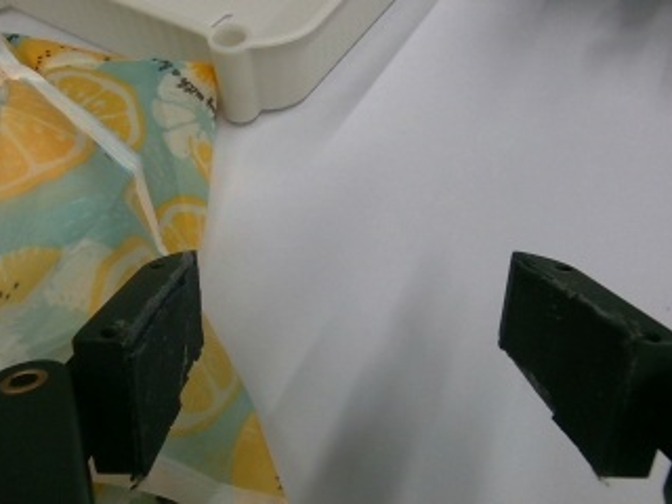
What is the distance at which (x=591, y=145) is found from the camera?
0.641ft

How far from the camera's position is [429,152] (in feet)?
0.619

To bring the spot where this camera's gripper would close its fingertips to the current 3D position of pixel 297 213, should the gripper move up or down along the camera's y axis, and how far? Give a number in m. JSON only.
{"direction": "up", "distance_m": 0.021}

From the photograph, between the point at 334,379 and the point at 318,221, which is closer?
the point at 334,379

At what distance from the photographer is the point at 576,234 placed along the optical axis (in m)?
0.171

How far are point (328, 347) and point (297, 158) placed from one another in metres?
0.080

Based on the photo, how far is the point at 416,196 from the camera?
0.176 m

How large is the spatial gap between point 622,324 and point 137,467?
7.6 cm

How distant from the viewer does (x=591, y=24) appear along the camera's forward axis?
0.794 ft

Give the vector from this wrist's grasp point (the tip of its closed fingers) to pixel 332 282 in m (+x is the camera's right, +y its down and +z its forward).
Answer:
(-0.006, 0.004, 0.042)

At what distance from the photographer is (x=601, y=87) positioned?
21.6 cm

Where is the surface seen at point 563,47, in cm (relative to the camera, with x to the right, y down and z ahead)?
(11.3, -10.2, 23.1)

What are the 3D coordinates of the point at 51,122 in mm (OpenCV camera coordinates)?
(-75, -34, 114)

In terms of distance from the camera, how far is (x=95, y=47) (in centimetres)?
21.3

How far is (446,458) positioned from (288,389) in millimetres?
48

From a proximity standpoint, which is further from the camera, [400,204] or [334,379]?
[400,204]

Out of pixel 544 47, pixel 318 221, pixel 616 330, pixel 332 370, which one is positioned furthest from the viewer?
pixel 544 47

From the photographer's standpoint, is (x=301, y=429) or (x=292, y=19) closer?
(x=301, y=429)

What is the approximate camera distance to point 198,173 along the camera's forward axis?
0.161m

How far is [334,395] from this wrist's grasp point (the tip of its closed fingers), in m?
0.043

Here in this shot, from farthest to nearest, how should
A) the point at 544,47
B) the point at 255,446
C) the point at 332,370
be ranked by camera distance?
1. the point at 544,47
2. the point at 332,370
3. the point at 255,446

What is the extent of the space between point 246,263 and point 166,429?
0.085 meters

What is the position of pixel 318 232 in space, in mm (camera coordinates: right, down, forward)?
(-7, -7, 165)

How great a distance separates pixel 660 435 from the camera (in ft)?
0.230

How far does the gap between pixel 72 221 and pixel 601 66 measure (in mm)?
239

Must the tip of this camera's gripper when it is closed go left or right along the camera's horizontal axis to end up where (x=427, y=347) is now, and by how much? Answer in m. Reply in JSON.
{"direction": "right", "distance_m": 0.024}
